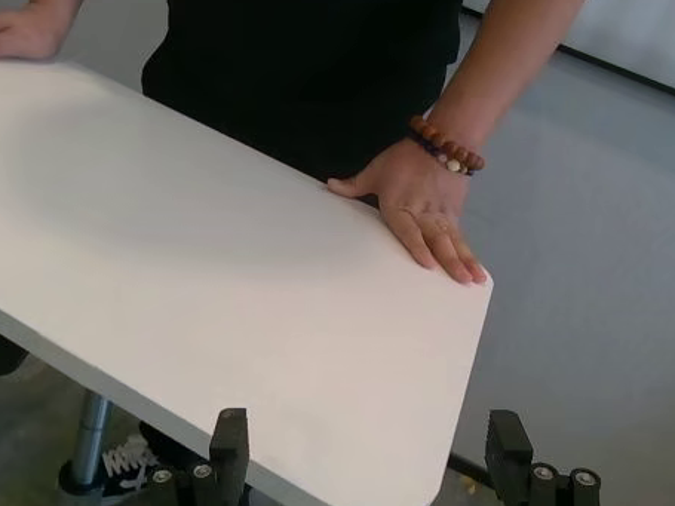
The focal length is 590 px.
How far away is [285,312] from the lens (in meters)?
0.389

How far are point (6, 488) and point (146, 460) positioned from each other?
0.249 metres

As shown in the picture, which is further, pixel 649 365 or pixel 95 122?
pixel 649 365

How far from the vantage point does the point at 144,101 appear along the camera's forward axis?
68.5 centimetres

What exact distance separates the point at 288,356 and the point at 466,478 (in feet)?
4.176

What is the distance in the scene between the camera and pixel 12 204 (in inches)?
15.44

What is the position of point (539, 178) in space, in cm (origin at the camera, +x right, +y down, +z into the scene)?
(40.7, -14.9, 119.0)

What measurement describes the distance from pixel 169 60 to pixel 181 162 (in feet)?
0.733

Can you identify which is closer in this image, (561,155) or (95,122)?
(95,122)

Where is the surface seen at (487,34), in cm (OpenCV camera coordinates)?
(14.4, -21.0, 56.9)

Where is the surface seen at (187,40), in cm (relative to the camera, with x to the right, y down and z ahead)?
(-17.5, -24.8, 68.5)

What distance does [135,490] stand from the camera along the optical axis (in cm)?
109.2

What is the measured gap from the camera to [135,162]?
1.708 feet

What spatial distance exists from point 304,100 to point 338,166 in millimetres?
89

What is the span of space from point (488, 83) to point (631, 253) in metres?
0.790

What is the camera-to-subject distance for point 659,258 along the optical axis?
117.2 cm

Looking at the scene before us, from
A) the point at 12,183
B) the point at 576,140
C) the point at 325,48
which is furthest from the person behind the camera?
the point at 576,140

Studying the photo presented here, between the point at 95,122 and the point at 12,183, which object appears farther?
the point at 95,122

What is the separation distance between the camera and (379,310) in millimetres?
432

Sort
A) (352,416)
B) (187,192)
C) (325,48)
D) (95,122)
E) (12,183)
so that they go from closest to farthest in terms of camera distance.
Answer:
(352,416)
(12,183)
(187,192)
(95,122)
(325,48)

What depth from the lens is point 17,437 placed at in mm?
1137

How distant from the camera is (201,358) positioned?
32.0 cm

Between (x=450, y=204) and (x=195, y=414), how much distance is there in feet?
1.165
